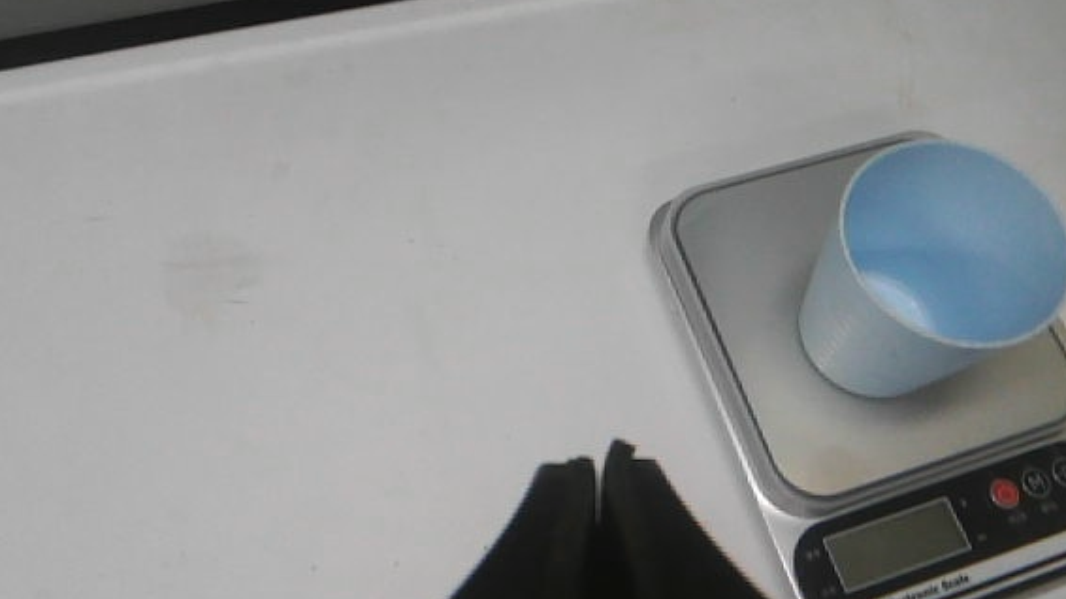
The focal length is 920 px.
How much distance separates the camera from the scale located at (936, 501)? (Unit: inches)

14.2 inches.

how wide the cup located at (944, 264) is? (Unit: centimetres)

That'd be about 9.3 centimetres.

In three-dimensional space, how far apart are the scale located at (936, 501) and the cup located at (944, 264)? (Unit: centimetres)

9.3 centimetres or so.

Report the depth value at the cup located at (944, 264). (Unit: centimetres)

Roughly 34.4 centimetres.

